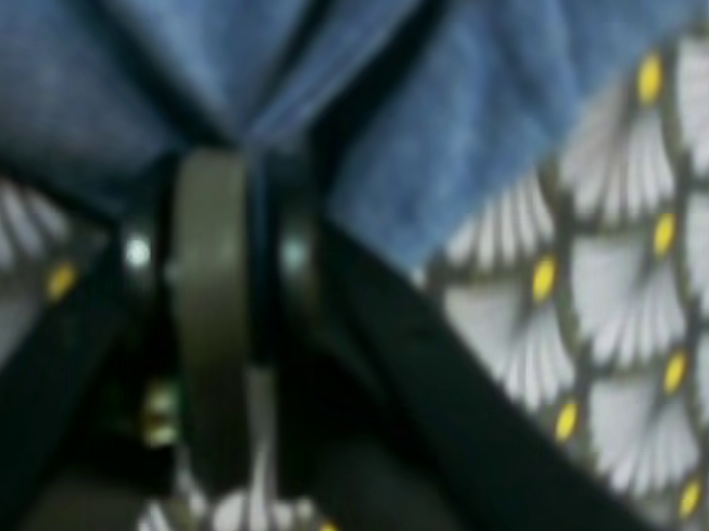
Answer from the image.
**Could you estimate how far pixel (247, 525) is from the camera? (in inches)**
Pixel (247, 525) sits about 5.2 in away.

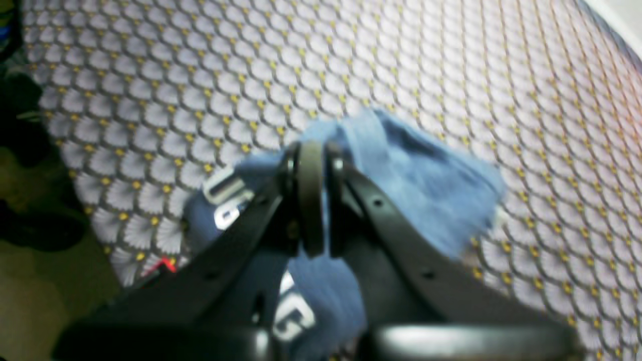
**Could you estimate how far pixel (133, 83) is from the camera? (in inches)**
Pixel (133, 83) sits about 11.1 in away.

